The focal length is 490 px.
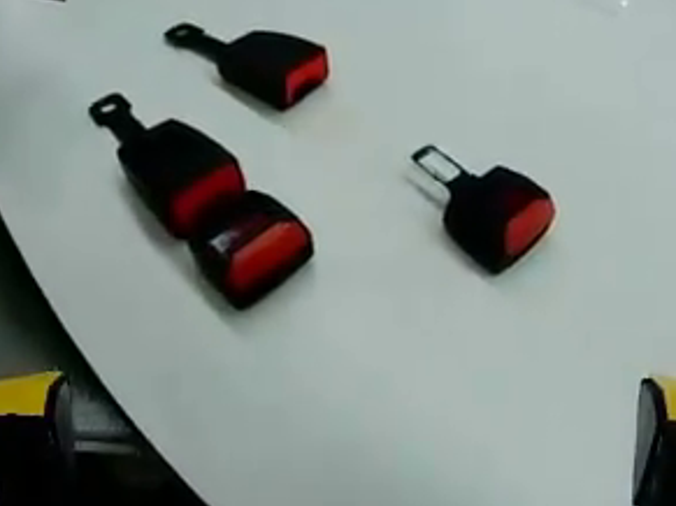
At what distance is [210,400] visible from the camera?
0.697 ft

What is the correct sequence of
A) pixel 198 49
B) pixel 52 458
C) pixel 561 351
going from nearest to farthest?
pixel 52 458 < pixel 561 351 < pixel 198 49

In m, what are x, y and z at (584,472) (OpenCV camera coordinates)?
(0.113, 0.106, 0.193)

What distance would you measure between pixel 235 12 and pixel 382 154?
231mm

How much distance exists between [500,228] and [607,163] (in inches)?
5.70

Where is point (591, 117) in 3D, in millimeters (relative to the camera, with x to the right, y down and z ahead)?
(209, -105, 354)

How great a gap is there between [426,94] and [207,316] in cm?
23.5

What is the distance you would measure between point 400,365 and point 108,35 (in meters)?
0.385

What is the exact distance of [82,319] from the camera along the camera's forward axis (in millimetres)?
229

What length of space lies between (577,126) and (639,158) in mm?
58

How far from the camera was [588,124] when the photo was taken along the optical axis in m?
0.348

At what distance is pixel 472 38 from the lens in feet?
1.369

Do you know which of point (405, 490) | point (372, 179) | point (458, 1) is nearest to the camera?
point (405, 490)

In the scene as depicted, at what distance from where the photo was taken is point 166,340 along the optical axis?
0.228 meters

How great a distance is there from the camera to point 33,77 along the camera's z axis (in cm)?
34.9

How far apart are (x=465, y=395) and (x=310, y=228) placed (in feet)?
0.405

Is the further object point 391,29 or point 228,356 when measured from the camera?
point 391,29

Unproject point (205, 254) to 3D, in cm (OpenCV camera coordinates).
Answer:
(-6.4, 0.1, 23.4)

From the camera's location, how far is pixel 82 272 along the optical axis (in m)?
0.246

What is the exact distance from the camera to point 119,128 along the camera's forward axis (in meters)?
0.310

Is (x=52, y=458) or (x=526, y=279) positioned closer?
(x=52, y=458)

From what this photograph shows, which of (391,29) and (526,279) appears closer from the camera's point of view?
(526,279)

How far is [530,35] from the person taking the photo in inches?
17.04
